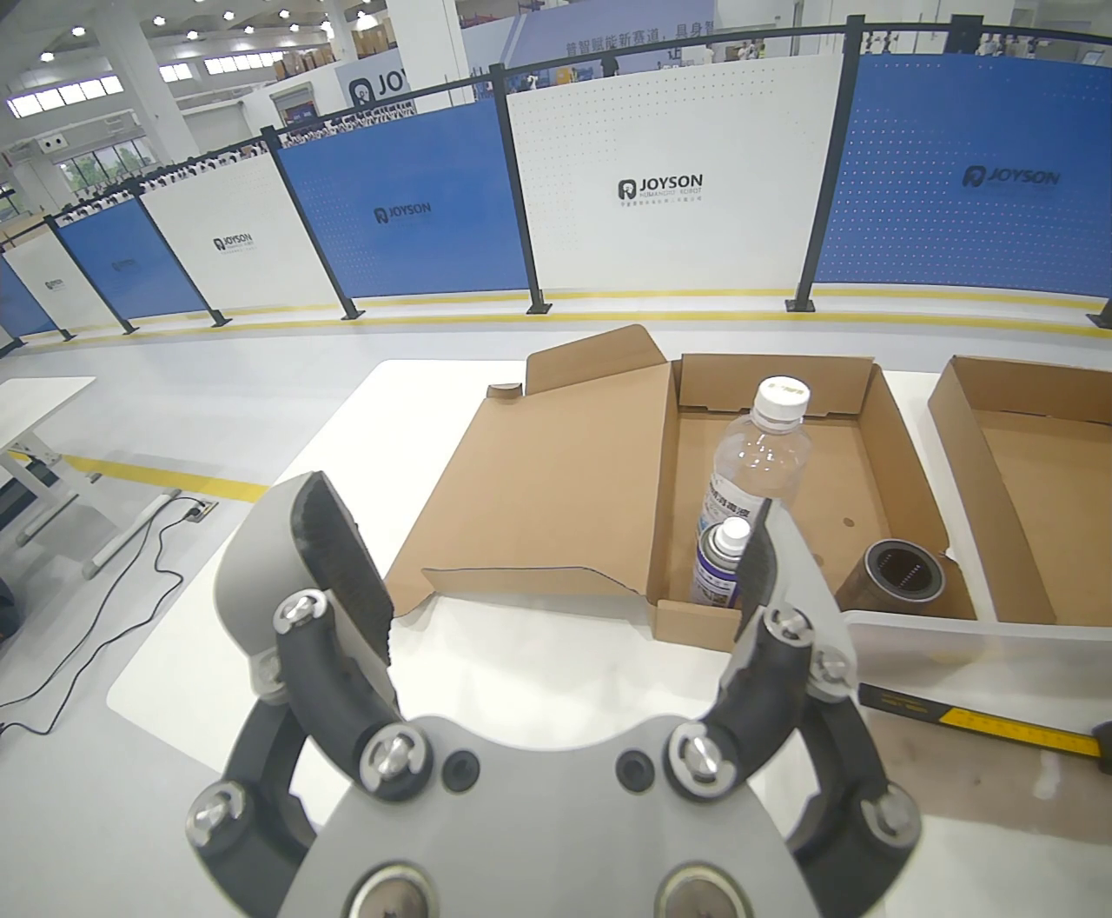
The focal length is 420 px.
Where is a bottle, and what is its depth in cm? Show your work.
Pixel: (762, 454)
Endpoints: (718, 446), (801, 474)
Size in pixels = √((801 - 718)² + (474 - 446)²) = 88 px
Actual size ≈ 5.6 cm
Distance from the camera = focal length · actual size / size in pixels = 420 · 5.6 / 88 = 26.7 cm
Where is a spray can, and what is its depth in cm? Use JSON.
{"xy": [719, 546], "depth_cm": 27.8}
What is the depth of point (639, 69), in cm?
174.2
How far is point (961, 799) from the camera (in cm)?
23.7
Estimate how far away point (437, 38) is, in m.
2.034
